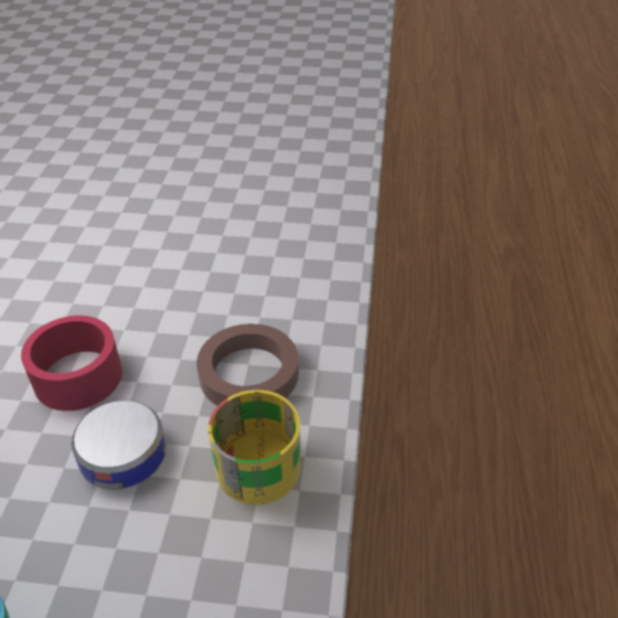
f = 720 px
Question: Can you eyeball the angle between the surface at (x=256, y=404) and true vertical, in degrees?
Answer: ~0 degrees.

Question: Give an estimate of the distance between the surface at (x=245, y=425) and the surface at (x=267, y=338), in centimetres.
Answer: ~12.0cm.

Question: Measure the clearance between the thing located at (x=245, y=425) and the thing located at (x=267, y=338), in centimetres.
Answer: ~2.8cm.

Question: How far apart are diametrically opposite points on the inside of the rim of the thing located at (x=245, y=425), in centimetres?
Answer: ~7.7cm.

